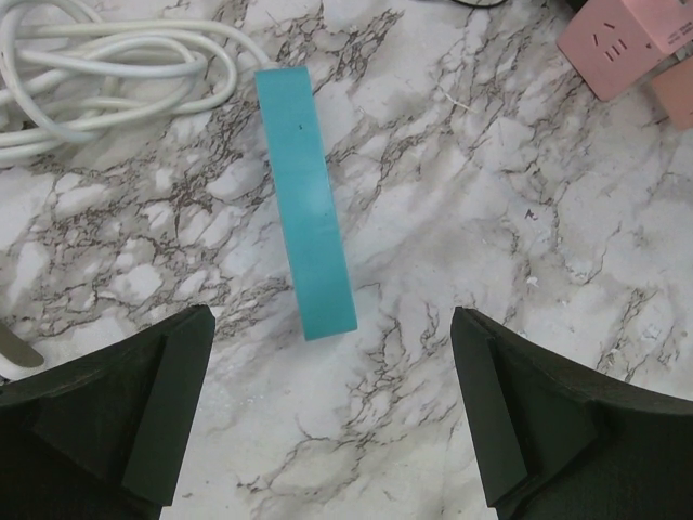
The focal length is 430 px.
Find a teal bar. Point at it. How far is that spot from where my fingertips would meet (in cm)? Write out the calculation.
Where the fingertips would meet: pixel (330, 319), depth ≈ 14.9 cm
Teal bar: pixel (285, 92), depth ≈ 24.0 cm
Ahead = object depth - fingertip depth = 24.0 - 14.9 = 9.1 cm
Right of the fingertips ≈ -3.0 cm
Down from the fingertips ≈ -11.7 cm
Total distance = √(ahead² + right² + down²) = √(9.1² + (-3.0)² + (-11.7)²) = 15.1 cm
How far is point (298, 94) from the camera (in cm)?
24.1
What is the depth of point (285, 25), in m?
0.293
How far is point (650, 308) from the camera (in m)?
0.300
